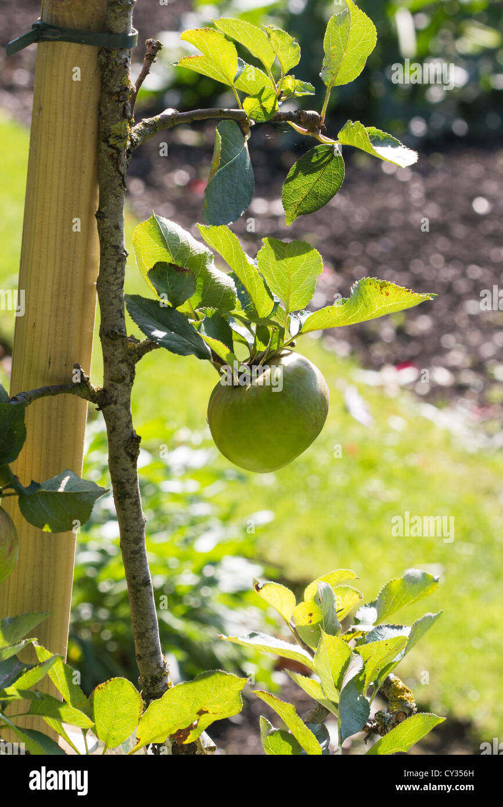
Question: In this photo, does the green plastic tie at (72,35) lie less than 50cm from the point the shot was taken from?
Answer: No

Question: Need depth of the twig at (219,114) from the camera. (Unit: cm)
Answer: 79.3cm

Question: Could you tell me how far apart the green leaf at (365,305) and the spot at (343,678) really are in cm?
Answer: 23.4cm

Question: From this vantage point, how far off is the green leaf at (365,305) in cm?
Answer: 75.6cm

